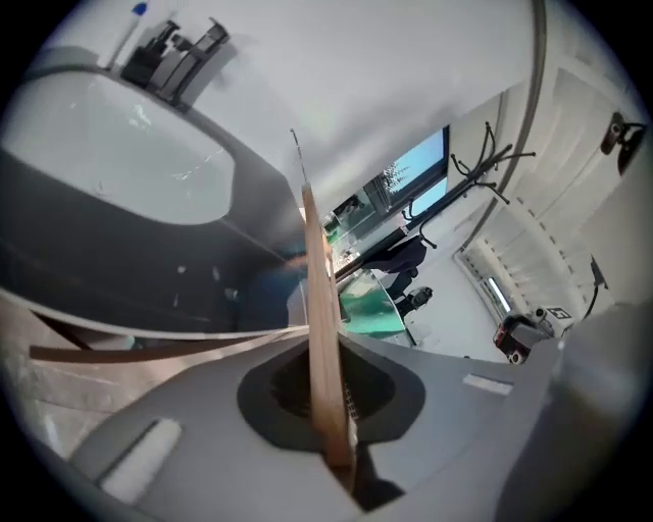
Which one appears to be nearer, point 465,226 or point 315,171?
point 315,171

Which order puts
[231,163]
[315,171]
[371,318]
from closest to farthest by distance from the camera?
[231,163] < [315,171] < [371,318]

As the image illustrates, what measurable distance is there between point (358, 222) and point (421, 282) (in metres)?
3.283

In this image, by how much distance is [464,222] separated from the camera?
201.7cm

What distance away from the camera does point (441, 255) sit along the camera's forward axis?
2.827 m

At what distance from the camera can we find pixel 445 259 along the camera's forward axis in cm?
341.1

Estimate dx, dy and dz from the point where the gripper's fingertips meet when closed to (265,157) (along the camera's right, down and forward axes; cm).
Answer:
(-19.4, -36.8, 29.7)

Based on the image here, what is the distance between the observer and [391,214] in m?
1.322

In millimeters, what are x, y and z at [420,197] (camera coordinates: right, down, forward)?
(898, -588, 1269)

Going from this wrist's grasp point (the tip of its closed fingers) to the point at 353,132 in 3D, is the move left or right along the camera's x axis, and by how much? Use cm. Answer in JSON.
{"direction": "right", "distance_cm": 8.5}

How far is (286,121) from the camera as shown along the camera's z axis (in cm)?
34.2

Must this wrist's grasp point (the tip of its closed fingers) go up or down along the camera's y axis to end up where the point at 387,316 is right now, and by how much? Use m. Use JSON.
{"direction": "down", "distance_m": 0.394}

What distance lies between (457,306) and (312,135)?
4507 millimetres

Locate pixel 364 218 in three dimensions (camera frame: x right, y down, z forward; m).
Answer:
(0.371, -0.389, 1.429)

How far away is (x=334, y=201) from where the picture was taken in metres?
0.666

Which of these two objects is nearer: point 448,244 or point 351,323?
point 351,323

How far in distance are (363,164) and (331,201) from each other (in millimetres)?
208

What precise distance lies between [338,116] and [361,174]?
262 mm

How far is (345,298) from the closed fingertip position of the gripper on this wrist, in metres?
1.439

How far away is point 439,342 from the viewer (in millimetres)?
3106

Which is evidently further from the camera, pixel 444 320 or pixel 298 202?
pixel 444 320

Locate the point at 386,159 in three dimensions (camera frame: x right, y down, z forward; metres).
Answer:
(0.257, -0.427, 0.568)

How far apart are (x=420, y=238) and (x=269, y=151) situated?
636 millimetres

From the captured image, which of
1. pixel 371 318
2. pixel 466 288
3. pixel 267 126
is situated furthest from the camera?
pixel 466 288

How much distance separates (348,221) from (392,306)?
86.0 centimetres

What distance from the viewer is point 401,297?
8.511ft

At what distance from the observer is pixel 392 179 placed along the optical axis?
112.3cm
